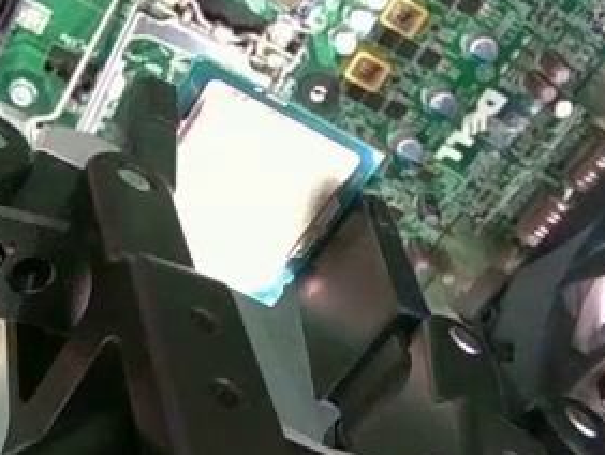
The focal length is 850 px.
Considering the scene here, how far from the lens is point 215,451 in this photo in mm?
71

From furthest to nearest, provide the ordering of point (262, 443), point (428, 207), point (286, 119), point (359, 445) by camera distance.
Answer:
point (428, 207), point (286, 119), point (359, 445), point (262, 443)

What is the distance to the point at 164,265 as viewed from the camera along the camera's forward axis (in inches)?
3.60

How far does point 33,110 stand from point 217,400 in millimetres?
195

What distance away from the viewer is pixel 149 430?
0.074 m

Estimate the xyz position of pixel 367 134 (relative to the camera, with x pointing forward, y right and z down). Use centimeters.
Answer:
(26.7, 1.9, -2.9)

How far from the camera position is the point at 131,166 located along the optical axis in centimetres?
11.4

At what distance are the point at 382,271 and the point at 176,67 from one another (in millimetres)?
132

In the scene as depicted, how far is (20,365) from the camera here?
106 millimetres

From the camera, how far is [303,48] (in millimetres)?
249

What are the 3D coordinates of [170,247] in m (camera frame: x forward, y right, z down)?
(0.101, -0.016, 0.002)

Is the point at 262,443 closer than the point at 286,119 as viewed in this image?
Yes

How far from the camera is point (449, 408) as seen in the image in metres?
0.105

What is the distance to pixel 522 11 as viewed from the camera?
0.252 m

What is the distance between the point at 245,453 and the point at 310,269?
0.296 ft

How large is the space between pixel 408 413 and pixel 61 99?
0.172 metres

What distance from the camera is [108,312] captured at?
0.089 m

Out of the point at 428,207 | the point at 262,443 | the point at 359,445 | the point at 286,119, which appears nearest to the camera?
the point at 262,443

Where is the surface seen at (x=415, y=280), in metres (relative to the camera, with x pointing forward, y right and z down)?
(0.140, 0.018, 0.008)

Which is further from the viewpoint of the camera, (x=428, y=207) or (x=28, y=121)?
(x=428, y=207)

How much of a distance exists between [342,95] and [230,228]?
113mm

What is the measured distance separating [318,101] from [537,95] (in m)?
0.063
